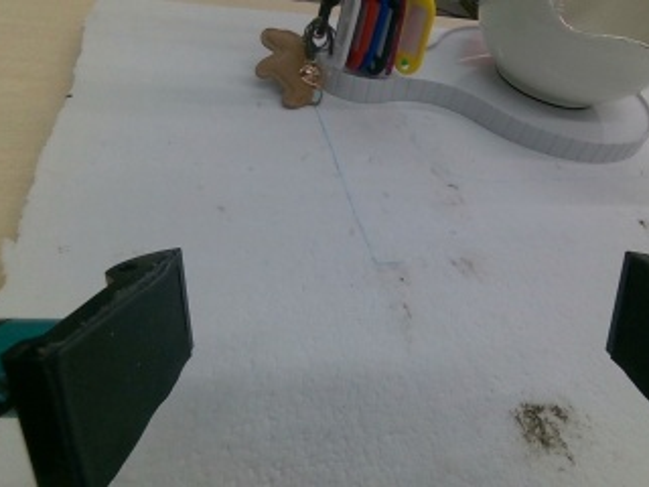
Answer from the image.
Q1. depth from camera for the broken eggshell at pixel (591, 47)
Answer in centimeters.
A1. 23.7 cm

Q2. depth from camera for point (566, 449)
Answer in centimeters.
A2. 14.9 cm

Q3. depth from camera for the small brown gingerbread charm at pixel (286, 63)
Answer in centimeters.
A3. 26.8 cm

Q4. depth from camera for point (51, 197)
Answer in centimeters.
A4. 19.3 cm

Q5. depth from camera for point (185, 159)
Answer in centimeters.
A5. 22.0 cm

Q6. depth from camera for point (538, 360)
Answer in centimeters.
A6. 17.2 cm

